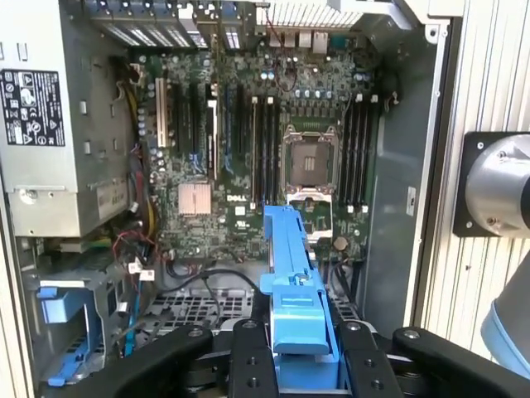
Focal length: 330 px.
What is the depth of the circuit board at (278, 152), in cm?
45.8
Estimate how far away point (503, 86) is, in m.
0.470
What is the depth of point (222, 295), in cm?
51.0
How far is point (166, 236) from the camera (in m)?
0.476
